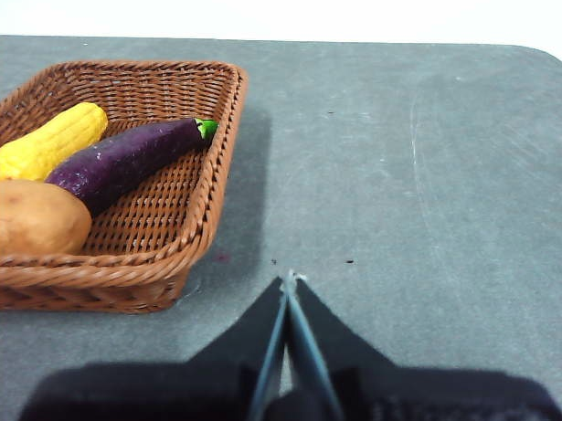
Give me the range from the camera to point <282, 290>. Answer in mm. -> approx. 114 mm
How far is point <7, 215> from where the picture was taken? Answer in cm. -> approx. 21.2 cm
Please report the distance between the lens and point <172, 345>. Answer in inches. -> approx. 9.0 in
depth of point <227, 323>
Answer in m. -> approx. 0.242 m
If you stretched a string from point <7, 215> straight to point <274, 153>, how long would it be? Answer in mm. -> approx. 232 mm
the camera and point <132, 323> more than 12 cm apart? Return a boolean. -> true
